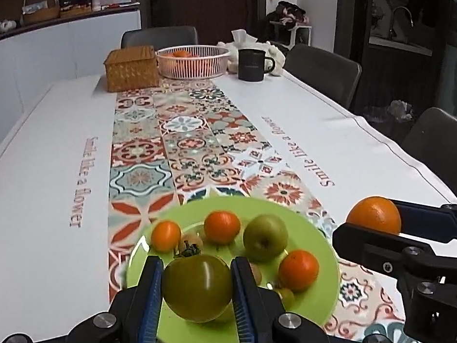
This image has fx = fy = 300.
**Which is the far one, the patterned table runner at pixel x=195, y=136 or the round lime-green plate at pixel x=319, y=299?
1) the round lime-green plate
2) the patterned table runner**
2) the patterned table runner

**Between the round lime-green plate at pixel x=319, y=299 and the tabletop at pixel x=25, y=209, what's the distance?
1) 111 millimetres
2) 216 millimetres
3) 422 millimetres**
3) 422 millimetres

**I'd like to know the width of the green apple at pixel x=266, y=237.
1) 75 millimetres
2) 29 millimetres
3) 47 millimetres**
3) 47 millimetres

**What's farther from the viewpoint: the green apple at pixel x=266, y=237 or the tabletop at pixel x=25, y=209?
1) the tabletop
2) the green apple**
1) the tabletop

**How much is the distance from the patterned table runner at pixel x=195, y=136 to the green apple at pixel x=266, y=237?
1) 230 millimetres
2) 163 millimetres
3) 327 millimetres
4) 115 millimetres**
3) 327 millimetres

